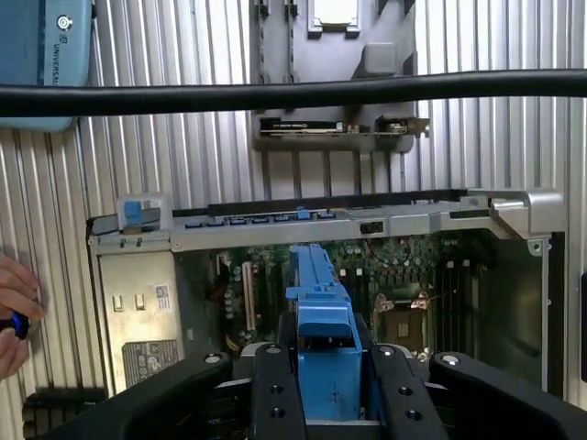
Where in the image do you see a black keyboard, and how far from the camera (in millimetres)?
I don't see a black keyboard.
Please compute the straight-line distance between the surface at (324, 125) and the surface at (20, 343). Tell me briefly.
About 478 millimetres.
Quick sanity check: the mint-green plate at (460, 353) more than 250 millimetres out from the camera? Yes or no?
I can't answer that: there isn't a mint-green plate in the photo.
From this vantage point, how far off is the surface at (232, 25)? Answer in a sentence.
Its depth is about 451 millimetres.
